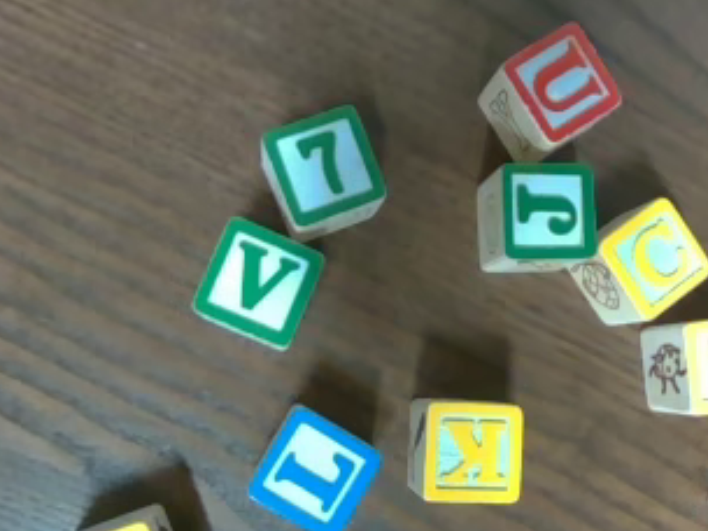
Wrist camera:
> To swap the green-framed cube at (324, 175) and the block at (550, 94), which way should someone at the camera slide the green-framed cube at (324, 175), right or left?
Right.
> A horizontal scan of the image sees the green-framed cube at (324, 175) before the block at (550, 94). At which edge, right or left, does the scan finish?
Right.
